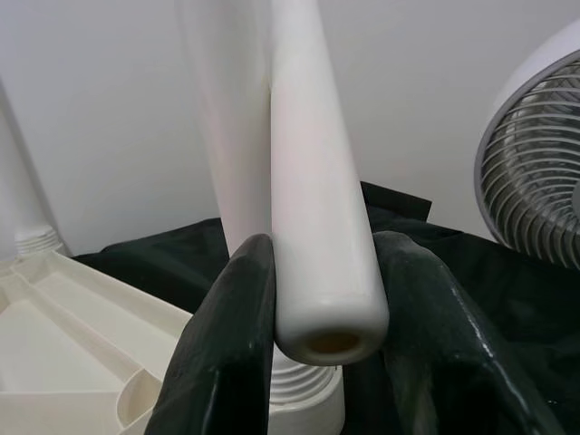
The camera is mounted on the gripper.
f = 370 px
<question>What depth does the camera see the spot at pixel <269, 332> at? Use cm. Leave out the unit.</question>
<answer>6.8</answer>
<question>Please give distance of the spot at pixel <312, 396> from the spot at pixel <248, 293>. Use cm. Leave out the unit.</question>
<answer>12.0</answer>
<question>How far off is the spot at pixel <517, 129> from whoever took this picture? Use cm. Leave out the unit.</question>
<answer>27.6</answer>
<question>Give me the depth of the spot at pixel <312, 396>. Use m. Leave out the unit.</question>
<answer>0.165</answer>
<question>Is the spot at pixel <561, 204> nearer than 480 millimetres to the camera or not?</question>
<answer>Yes</answer>
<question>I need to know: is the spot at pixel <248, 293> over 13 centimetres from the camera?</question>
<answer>No</answer>
